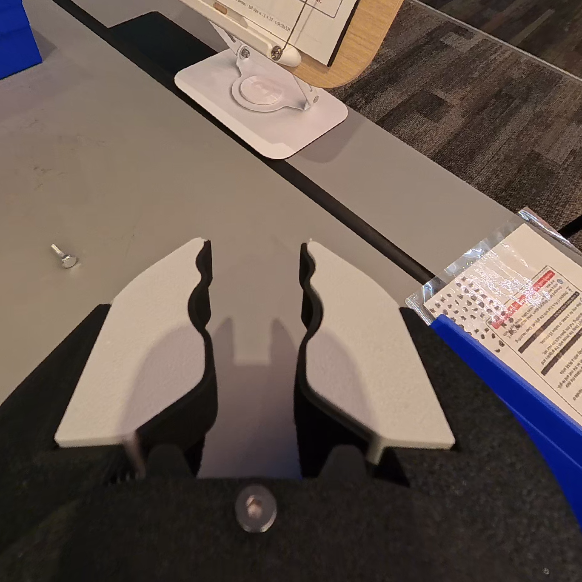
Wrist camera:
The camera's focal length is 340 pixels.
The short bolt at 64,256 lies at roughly 12.7 in from the camera.
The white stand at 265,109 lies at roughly 18.2 in from the camera.
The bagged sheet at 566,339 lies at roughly 15.4 in from the camera.
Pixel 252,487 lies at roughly 2.1 in from the camera.
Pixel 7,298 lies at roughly 12.0 in from the camera.
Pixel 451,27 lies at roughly 84.0 in from the camera.
